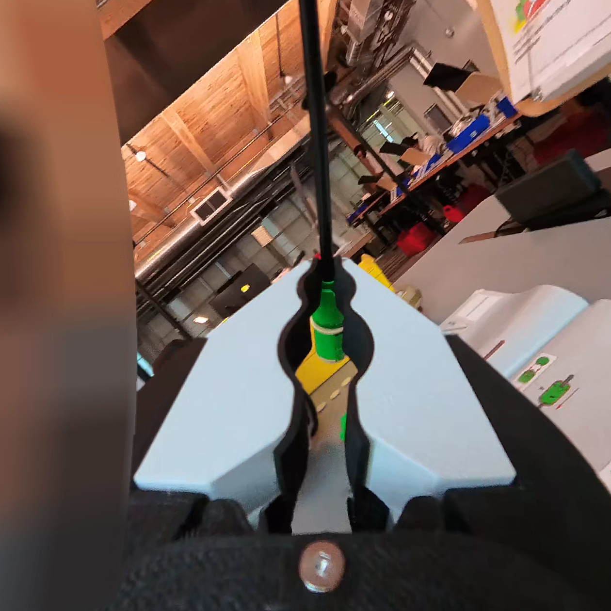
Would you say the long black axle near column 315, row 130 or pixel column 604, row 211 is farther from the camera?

Pixel column 604, row 211

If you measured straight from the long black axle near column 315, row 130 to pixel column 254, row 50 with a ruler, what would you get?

523.0 cm

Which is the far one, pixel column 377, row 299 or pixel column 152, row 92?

Pixel column 152, row 92

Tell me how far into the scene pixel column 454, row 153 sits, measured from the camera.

303.7 cm

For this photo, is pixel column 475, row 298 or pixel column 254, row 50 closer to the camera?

Pixel column 475, row 298

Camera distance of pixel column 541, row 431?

7.0 cm

